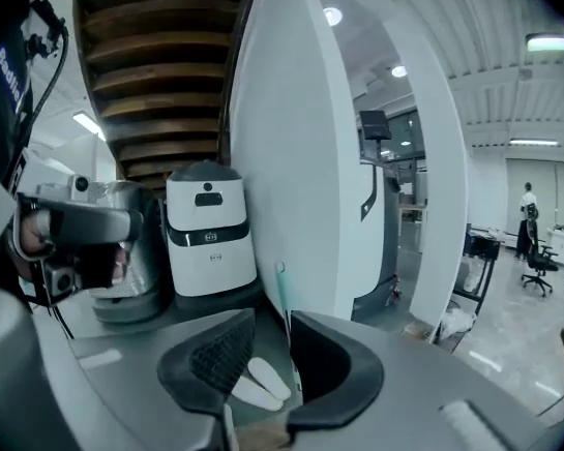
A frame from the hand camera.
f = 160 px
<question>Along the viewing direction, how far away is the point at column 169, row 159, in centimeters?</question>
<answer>About 157.9 centimeters from the camera.</answer>
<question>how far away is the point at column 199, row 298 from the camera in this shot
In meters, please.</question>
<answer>0.858 meters from the camera.</answer>
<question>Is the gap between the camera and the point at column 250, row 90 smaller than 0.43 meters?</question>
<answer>no</answer>
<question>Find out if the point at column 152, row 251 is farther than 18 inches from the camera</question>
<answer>yes</answer>
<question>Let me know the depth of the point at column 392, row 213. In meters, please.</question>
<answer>Its depth is about 0.918 meters.</answer>
